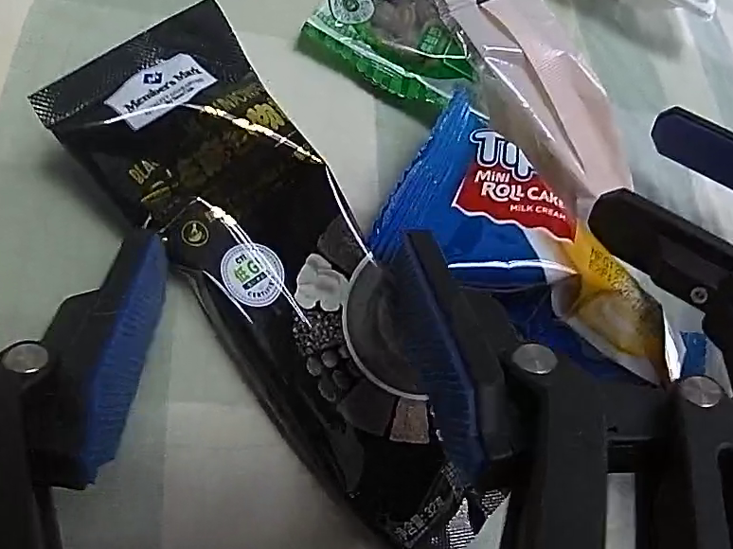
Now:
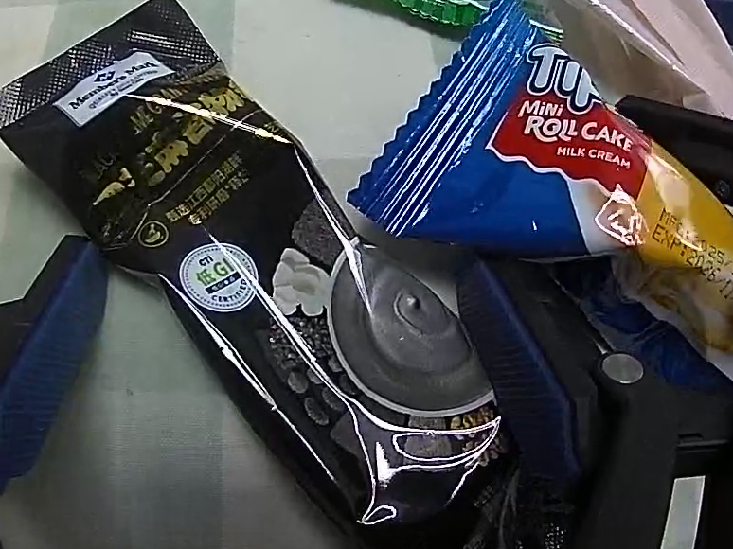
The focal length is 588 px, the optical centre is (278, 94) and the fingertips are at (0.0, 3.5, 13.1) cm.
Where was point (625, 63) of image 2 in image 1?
[536, 158]
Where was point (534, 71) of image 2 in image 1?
[480, 148]
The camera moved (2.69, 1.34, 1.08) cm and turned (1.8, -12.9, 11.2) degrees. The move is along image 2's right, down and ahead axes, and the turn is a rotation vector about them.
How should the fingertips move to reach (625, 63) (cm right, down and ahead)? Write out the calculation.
Match in image 1: (536, 158)
Lens distortion: too large to triangulate
Estimated depth ~ 13.6 cm
Right of the camera ~ 9.2 cm
Down from the camera ~ -0.8 cm
Offset = (right, down, depth) - fingertips = (9.2, -0.8, 13.6) - (0.0, 3.5, 13.1) = (9.2, -4.3, 0.5) cm
Would the fingertips close on that exact spot? no
